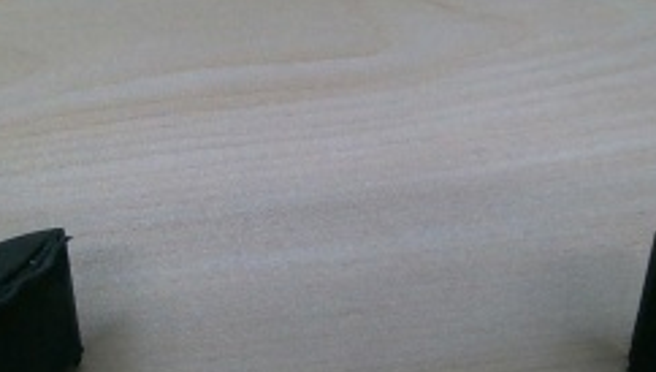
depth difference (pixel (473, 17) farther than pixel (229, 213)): 1.0 in
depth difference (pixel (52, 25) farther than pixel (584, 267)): 1.0 in
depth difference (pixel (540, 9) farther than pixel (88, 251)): 1.3 in
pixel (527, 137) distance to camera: 4.8 in
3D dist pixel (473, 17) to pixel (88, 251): 3.8 in
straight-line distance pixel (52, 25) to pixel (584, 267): 4.8 in
